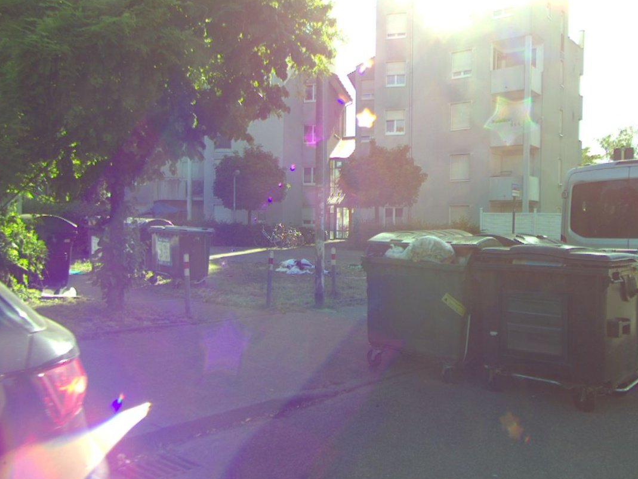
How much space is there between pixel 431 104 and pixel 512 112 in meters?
4.25

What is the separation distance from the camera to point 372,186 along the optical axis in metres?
28.8

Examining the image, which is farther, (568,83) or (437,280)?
(568,83)

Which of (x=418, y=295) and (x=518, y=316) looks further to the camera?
(x=418, y=295)

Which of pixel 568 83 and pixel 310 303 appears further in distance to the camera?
pixel 568 83

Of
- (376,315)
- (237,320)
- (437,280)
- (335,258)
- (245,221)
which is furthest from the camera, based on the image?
(245,221)

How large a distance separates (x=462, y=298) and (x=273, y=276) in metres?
8.79

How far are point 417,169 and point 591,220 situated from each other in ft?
63.7

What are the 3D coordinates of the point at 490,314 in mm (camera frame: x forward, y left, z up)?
(5865, -1587, -679)

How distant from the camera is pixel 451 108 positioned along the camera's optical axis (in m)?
33.6

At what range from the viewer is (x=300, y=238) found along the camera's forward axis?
31975 millimetres

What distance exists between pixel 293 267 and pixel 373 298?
31.9 ft

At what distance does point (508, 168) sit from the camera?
34031 millimetres

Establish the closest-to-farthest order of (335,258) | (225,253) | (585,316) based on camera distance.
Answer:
(585,316) < (335,258) < (225,253)

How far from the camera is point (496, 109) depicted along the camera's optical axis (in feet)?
108

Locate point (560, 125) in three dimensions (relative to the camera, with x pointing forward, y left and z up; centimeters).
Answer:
(3478, -1321, 607)

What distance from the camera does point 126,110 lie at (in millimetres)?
7042

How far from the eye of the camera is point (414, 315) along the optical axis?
6.29 m

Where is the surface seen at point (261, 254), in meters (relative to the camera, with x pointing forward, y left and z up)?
(22.14, 2.21, -0.52)

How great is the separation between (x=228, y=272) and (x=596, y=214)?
8.70m

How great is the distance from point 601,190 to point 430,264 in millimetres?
4682

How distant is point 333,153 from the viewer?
135 feet

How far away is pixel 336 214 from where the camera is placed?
4124 centimetres
